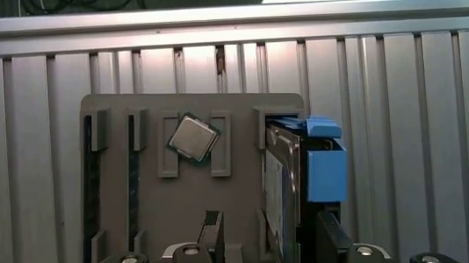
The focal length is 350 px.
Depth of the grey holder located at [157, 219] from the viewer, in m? 0.318 m
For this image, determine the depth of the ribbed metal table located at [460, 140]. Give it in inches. 13.7 in
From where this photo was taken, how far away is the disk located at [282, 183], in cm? 21.1 cm
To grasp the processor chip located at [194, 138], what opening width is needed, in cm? 3.8 cm
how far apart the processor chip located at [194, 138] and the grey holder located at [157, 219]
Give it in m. 0.084 m
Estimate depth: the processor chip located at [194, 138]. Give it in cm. 31.2 cm
